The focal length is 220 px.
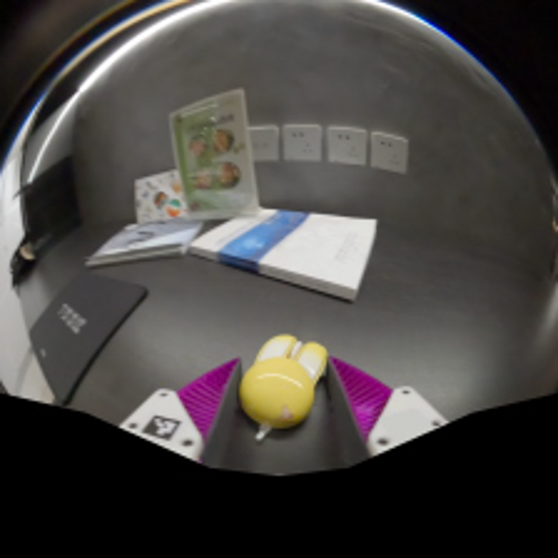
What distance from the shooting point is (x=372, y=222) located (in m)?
0.399

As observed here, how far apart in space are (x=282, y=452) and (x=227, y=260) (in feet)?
0.947

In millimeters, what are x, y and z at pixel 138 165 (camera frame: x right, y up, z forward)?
(-490, 391, 557)

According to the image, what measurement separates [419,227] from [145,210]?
0.798m

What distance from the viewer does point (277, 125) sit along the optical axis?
0.424 metres

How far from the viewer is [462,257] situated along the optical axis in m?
0.375

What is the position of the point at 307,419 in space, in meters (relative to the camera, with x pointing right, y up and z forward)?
(0.024, -0.119, 0.155)

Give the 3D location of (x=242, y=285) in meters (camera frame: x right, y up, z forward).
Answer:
(-0.053, -0.010, 0.313)

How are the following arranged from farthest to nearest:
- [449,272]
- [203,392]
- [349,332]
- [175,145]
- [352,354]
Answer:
[175,145]
[449,272]
[349,332]
[352,354]
[203,392]

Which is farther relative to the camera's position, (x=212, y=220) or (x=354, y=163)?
(x=212, y=220)

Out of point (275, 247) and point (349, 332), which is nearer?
point (349, 332)

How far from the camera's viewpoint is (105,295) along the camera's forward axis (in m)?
0.289

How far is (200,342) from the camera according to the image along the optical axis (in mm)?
227

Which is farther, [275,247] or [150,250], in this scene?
[150,250]

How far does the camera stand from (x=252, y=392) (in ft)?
0.439

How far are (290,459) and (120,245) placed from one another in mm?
568

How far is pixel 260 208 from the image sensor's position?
531 millimetres

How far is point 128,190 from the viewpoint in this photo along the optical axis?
2.040 feet

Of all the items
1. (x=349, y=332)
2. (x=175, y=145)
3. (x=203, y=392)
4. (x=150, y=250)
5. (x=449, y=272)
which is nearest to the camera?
(x=203, y=392)

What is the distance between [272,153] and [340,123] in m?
0.179

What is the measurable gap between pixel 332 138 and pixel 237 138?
0.694 ft

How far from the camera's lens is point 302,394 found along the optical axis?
13.3 cm

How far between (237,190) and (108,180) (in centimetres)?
67.0
